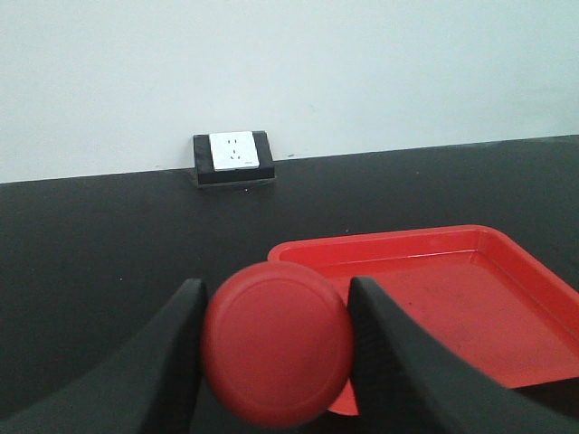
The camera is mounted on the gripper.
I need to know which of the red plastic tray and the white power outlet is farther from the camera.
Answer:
The white power outlet.
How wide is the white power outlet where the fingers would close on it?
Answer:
~9 centimeters.
